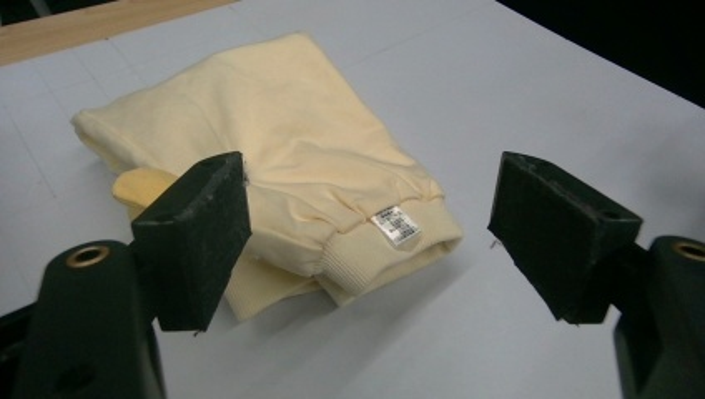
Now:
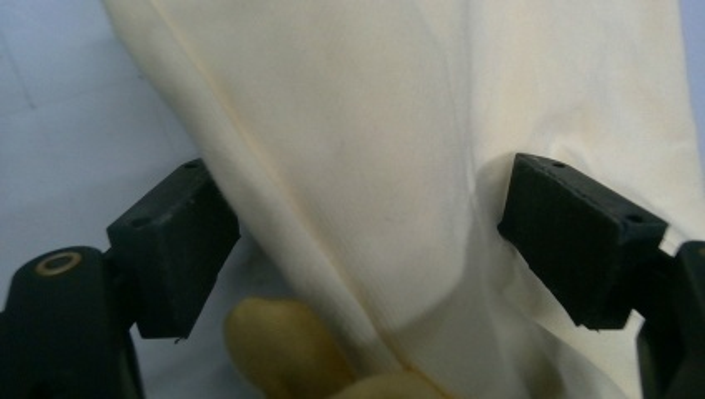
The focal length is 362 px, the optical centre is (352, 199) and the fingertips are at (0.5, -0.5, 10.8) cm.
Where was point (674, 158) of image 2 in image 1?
[371, 133]
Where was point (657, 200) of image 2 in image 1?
[365, 152]
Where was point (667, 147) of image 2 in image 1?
[366, 130]
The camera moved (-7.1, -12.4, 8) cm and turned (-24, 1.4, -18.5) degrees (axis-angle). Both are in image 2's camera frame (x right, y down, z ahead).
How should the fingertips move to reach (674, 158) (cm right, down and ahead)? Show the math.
Same point in image 1: (371, 133)
Lens distortion: small
Without the rotation = (371, 133) rotated by (24, -1.4, 18.5) degrees = (416, -34)
Disparity in x = 416 - 674 = -258 px
Pixels from centre = 416 - 352 = 64 px
Depth = (focal length * move right - pixels from centre * move ahead) / disparity = (362 * (-7.1) - 64 * 8) / (-258) = (-2570.2 - 512) / (-258) = -3082.2 / (-258) = 11.9 cm
Right of the camera = (x - centre x) * depth / focal length = (674 - 352) * 11.9 / 362 = 10.6 cm
Down from the camera = (y - centre y) * depth / focal length = (158 - 199) * 11.9 / 362 = -1.3 cm
From the fingertips = (right, down, depth) - fingertips = (10.6, -1.3, 11.9) - (0.5, -0.5, 10.8) = (10.1, -0.8, 1.1) cm
Is that point where the fingertips would close? no
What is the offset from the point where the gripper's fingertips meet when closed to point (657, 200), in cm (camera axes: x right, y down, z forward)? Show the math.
Same point in image 1: (365, 152)
Lens distortion: small
Without the rotation = (365, 152) rotated by (24, -1.4, 18.5) degrees = (401, -12)
Disparity in x = 401 - 657 = -256 px
Pixels from centre = 401 - 352 = 49 px
Depth = (focal length * move right - pixels from centre * move ahead) / disparity = (362 * (-7.1) - 49 * 8) / (-256) = (-2570.2 - 392) / (-256) = -2962.2 / (-256) = 11.6 cm
Right of the camera = (x - centre x) * depth / focal length = (657 - 352) * 11.6 / 362 = 9.8 cm
Down from the camera = (y - centre y) * depth / focal length = (200 - 199) * 11.6 / 362 = 0.0 cm
From the fingertips = (right, down, depth) - fingertips = (9.8, 0.0, 11.6) - (0.5, -0.5, 10.8) = (9.3, 0.5, 0.8) cm
Is that point where the fingertips would close? no
